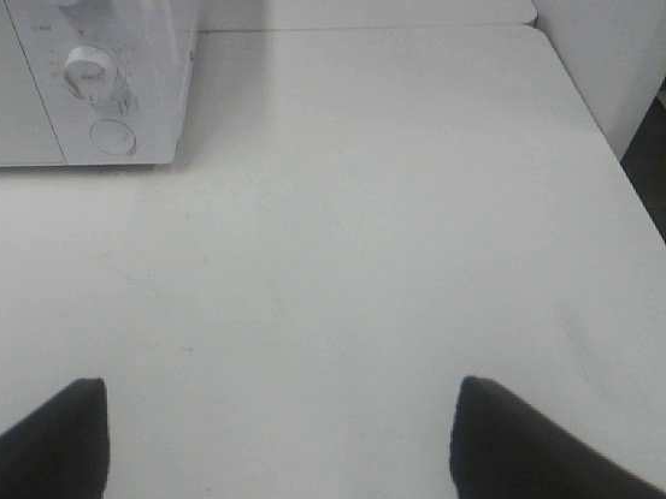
Want the knob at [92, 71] farther from the image centre? Push it from which side, left or right?
right
If the image were mistakenly rotated 180 degrees, which side of centre would the knob land on, right or left?
right
